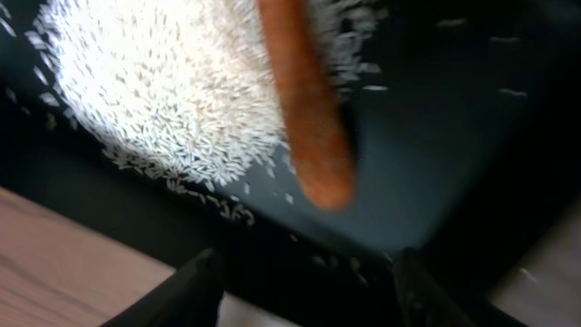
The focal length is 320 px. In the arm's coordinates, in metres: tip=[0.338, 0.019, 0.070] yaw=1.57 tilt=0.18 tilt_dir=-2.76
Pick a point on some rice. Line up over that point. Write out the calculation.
Rice: at (154, 47)
Where the gripper would land: (312, 197)
Offset right in the image ≈ -0.078 m
Offset up in the image ≈ 0.065 m
Image right, in the arm's axes = (cos(yaw), sin(yaw)) = (cos(1.57), sin(1.57)) = (0.001, 1.000)
Image up, in the arm's axes = (-sin(yaw), cos(yaw)) = (-1.000, 0.001)
Move = offset right × image right + offset up × image up = -0.078 × (0.001, 1.000) + 0.065 × (-1.000, 0.001) = (-0.065, -0.078) m
New position = tip + move = (0.338, 0.019) + (-0.065, -0.078) = (0.273, -0.059) m
Distance to move = √((-0.065)² + (-0.078)²) = 0.102 m
Already lined up (within 0.02 m)? 0.102 ≥ 0.02, so no
